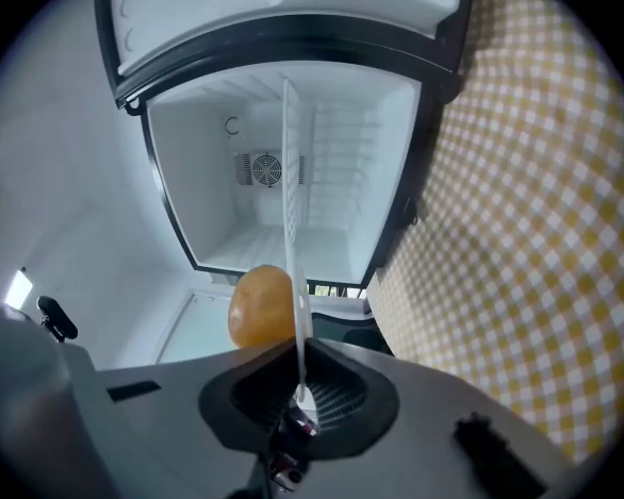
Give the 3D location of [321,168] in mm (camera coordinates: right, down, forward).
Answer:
(25, -214, 399)

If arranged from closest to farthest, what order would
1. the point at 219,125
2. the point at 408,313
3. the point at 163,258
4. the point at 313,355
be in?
the point at 313,355
the point at 408,313
the point at 219,125
the point at 163,258

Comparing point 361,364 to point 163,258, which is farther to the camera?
point 163,258

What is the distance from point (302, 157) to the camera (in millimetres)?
385

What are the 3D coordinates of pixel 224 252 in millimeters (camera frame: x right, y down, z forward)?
(-231, 7, 388)

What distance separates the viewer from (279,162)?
1.270 ft

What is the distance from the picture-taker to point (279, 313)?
11.5cm

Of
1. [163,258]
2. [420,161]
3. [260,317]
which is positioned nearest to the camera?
[260,317]

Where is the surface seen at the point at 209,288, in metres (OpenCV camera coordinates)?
(-1.163, 0.440, 1.589)

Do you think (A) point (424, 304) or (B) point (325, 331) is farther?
(B) point (325, 331)

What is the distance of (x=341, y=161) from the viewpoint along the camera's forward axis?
1.256ft

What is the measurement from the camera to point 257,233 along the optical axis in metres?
0.462

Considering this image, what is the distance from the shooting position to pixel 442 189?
0.600 feet

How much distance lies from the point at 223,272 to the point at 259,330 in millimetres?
318

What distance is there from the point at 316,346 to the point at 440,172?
10.41 inches

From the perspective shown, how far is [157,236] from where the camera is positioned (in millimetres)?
1360

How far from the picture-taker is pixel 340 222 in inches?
19.33

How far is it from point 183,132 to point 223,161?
5.79 inches

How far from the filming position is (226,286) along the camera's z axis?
1.635 metres

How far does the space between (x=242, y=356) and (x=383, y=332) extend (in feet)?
1.161

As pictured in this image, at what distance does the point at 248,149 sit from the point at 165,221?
4.953 feet

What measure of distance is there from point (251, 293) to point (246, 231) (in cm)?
39.1

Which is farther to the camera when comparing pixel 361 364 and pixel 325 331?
pixel 325 331
